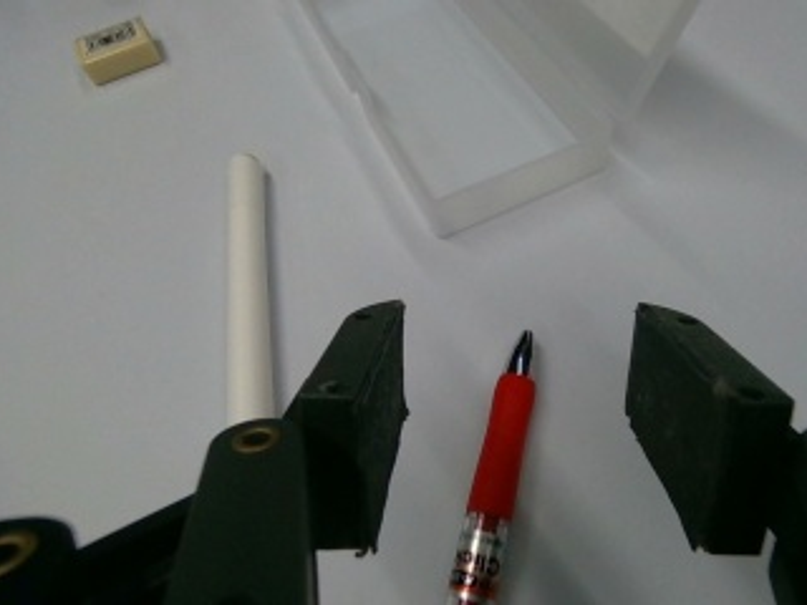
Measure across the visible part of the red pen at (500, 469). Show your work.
Real span: about 1.0 cm
Edge pixels: (477, 465), (517, 473)
Apparent span = sqrt((517 - 477)^2 + (473 - 465)^2) = 41 px
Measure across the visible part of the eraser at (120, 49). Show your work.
Real span: about 3.1 cm
Edge pixels: (82, 63), (149, 40)
Apparent span = sqrt((149 - 82)^2 + (63 - 40)^2) = 71 px
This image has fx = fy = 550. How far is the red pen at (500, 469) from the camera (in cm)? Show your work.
Distance = focal length * real span / apparent span = 550 * 1.0 / 41 = 13.4 cm
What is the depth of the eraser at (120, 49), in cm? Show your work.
Distance = focal length * real span / apparent span = 550 * 3.1 / 71 = 24.0 cm
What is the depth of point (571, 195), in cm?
19.9
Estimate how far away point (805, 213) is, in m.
0.19
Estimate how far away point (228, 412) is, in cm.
16.0
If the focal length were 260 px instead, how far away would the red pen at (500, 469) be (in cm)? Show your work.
Distance = focal length * real span / apparent span = 260 * 1.0 / 41 = 6.3 cm
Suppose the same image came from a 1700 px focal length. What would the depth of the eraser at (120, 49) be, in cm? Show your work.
Distance = focal length * real span / apparent span = 1700 * 3.1 / 71 = 74.2 cm
